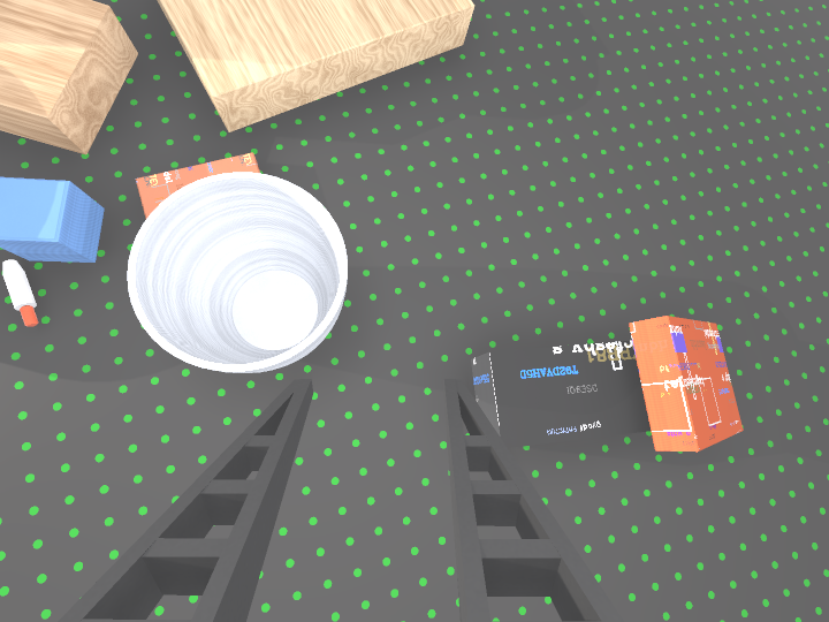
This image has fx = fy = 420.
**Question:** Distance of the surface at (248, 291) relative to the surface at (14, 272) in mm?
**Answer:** 119

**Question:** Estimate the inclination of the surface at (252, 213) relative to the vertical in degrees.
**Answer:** 8

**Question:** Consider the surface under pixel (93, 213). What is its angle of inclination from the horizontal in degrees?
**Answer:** 90

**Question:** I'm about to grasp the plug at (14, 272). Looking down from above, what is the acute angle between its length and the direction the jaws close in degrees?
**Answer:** 63

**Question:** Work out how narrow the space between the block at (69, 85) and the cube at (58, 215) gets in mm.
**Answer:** 35

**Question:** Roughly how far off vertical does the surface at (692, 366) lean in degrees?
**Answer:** 58

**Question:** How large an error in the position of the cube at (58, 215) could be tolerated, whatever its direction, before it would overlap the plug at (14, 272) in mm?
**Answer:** 4

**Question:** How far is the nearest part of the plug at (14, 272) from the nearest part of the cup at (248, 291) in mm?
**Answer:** 89

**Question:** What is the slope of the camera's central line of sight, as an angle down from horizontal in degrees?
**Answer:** 75

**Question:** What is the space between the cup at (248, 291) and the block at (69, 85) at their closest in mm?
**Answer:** 110

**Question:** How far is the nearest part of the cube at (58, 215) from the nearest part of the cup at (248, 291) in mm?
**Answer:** 65

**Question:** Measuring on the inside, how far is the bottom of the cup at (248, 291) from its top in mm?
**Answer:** 77

